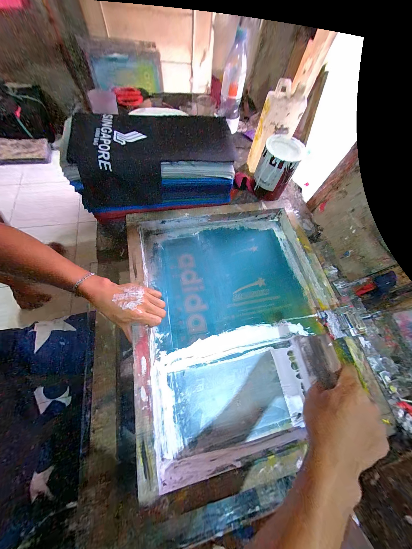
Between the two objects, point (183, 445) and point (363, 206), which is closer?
point (183, 445)

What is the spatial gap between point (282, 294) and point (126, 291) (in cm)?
36.4

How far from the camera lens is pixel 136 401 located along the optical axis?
1.000 feet

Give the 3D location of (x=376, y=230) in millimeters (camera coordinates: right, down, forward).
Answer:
(432, -111, 450)

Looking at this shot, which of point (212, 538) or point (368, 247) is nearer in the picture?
point (212, 538)

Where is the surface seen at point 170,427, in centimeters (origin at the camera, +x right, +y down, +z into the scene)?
(-6.5, 27.9, 32.5)

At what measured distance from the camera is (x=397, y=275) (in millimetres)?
422

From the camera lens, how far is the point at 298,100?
44.6 centimetres

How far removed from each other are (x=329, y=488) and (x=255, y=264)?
38.8cm

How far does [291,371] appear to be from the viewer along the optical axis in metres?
0.370

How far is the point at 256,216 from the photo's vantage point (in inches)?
20.33

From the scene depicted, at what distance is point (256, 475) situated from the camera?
28.1 centimetres

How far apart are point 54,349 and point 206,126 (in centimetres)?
66.1

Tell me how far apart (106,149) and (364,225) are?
64.8 cm

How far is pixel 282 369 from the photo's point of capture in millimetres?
376

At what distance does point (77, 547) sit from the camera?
0.268 meters

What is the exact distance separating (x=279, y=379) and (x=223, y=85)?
0.920 metres

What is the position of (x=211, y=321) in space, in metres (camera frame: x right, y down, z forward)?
(0.013, 0.108, 0.409)

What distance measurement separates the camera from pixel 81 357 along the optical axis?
40.6 cm

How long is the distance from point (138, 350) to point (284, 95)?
0.682 metres

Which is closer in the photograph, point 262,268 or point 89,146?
point 89,146
